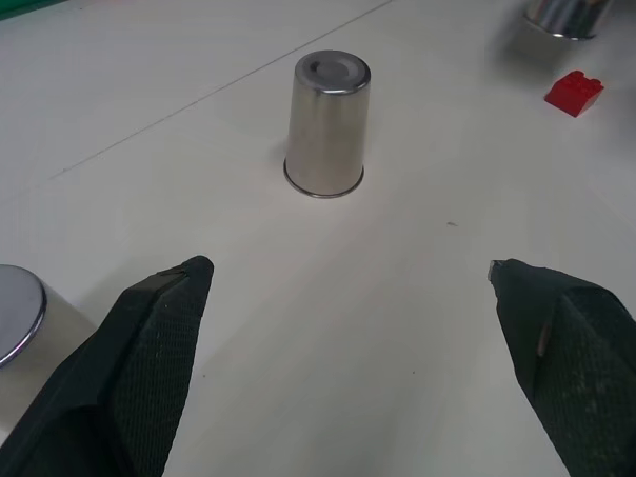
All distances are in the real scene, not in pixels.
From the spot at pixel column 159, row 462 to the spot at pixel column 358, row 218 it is 21.6 centimeters.
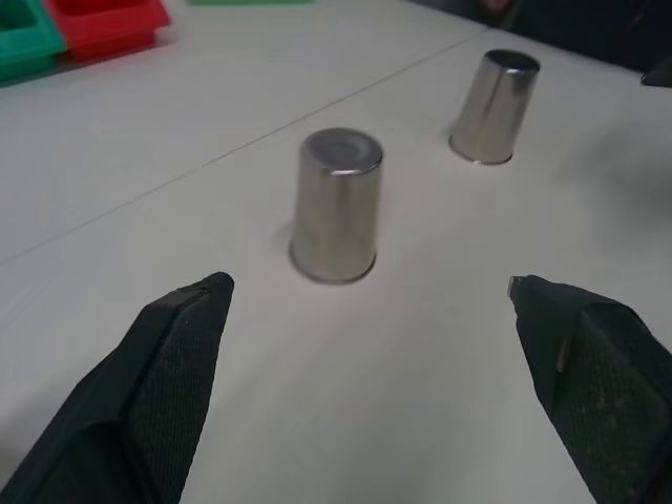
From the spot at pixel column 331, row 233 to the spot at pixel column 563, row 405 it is 16.6 centimeters.
